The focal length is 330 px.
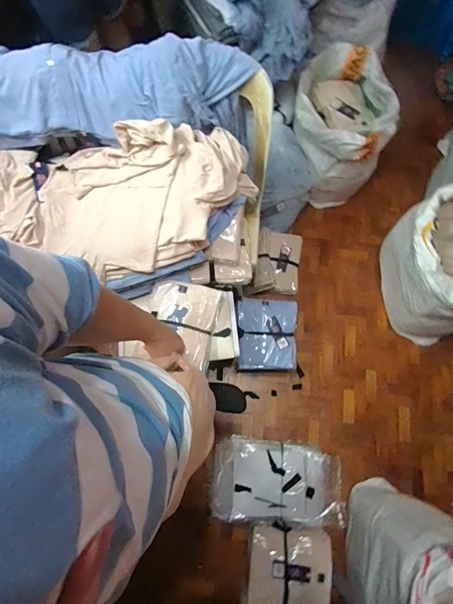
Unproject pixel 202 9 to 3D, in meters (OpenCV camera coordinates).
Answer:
(-0.080, -0.989, 1.125)

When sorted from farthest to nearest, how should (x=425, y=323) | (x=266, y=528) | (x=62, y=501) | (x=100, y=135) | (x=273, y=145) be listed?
(x=273, y=145)
(x=425, y=323)
(x=266, y=528)
(x=100, y=135)
(x=62, y=501)

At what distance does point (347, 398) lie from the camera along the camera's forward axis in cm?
133.2

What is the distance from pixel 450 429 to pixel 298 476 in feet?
2.143

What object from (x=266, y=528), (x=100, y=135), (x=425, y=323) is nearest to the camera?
(x=100, y=135)

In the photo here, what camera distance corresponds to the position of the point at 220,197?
865mm

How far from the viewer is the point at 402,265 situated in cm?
131.2

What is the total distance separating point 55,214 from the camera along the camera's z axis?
3.014 feet

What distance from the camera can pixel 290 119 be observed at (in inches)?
55.89

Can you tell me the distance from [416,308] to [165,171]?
1024mm

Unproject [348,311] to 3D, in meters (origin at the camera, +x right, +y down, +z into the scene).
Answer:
(0.530, 0.041, 1.442)

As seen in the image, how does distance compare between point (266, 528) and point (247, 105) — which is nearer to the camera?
point (247, 105)

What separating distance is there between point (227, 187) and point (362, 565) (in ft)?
4.046

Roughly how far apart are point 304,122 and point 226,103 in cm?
51.5

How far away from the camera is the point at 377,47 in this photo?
1.392 metres

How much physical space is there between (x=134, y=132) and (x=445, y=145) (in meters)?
1.471

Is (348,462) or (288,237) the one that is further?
(288,237)

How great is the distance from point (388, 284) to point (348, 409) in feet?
1.786

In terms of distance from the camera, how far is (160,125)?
2.740ft

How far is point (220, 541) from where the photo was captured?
1.198 m

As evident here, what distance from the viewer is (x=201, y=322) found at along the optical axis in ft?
3.227

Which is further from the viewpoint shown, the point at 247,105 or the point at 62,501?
the point at 247,105

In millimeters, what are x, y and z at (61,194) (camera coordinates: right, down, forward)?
(-459, -299, 927)
